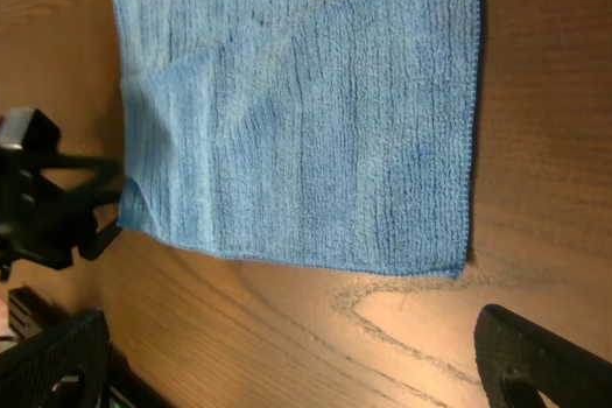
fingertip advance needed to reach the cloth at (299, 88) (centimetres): 17.0
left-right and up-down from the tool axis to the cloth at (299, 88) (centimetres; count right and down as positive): (0.6, -3.5)
